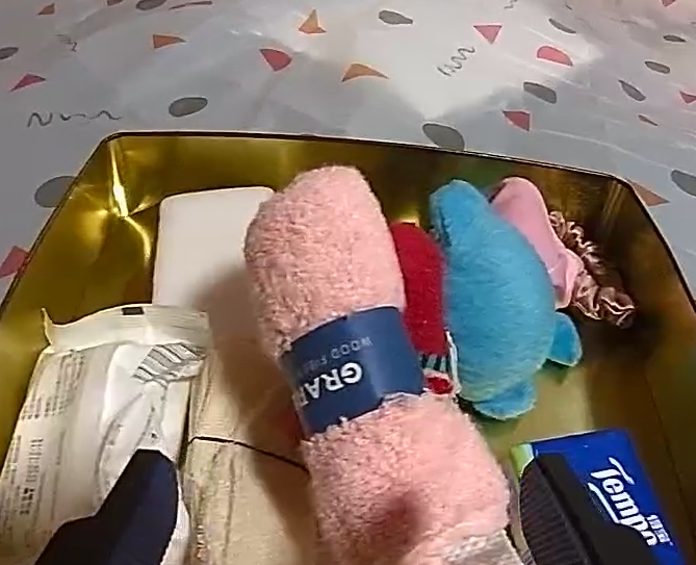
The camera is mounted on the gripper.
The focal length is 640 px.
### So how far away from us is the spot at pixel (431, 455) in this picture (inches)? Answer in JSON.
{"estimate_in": 6.5}

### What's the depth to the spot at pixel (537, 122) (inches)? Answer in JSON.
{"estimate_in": 18.4}

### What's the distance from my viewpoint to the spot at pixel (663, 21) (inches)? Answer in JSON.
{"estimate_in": 29.0}

